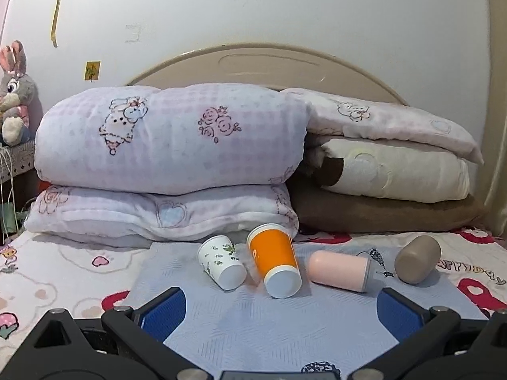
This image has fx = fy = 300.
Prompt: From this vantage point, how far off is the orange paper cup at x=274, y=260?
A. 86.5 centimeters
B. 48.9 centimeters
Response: B.

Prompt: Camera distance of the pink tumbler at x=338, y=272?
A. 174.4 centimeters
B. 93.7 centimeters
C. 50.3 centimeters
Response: C.

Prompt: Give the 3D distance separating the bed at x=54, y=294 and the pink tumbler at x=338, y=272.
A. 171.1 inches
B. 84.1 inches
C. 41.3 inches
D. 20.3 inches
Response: D.

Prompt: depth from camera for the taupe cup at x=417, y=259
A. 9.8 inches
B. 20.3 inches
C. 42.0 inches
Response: B.

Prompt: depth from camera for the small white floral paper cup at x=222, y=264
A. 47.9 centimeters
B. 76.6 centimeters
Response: A.

